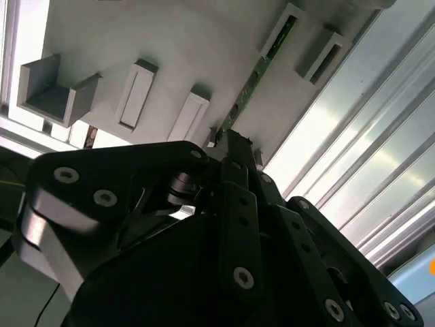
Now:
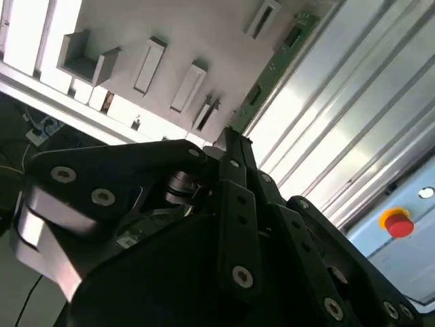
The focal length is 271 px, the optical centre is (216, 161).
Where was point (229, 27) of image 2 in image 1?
[237, 42]
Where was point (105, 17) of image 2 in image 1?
[77, 37]
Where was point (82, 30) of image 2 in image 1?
[51, 55]
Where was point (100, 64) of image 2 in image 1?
[71, 98]
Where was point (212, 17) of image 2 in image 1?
[214, 30]
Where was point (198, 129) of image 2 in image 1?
hidden
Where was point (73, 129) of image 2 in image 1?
hidden
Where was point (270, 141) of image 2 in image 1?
[292, 176]
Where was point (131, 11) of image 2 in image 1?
[110, 28]
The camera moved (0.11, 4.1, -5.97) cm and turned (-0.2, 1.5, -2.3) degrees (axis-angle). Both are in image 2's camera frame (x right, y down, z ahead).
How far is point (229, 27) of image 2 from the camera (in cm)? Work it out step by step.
In image 1: (237, 42)
Lens distortion: small
With the camera's turn undone = (237, 42) rotated by (0.2, -1.5, 2.3) degrees = (235, 42)
Disparity in y = 42 - 27 = 15 px
Pixels from centre = 42 - 161 = -119 px
Depth = (focal length × move down - pixels from centre × move ahead) / disparity = (271 × 4.1 - (-119) × (-5.97)) / 15 = (1111.1 - 710.43) / 15 = 400.67 / 15 = 26.7 cm
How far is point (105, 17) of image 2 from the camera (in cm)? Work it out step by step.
In image 1: (77, 37)
Lens distortion: small
With the camera's turn undone = (77, 37) rotated by (0.2, -1.5, 2.3) degrees = (73, 28)
Disparity in x = 73 - 105 = -32 px
Pixels from centre = 73 - 216 = -143 px
Depth = (focal length × move right - pixels from centre × move ahead) / disparity = (271 × 0.11 - (-143) × (-5.97)) / (-32) = (29.81 - 853.71) / (-32) = -823.9 / (-32) = 25.7 cm
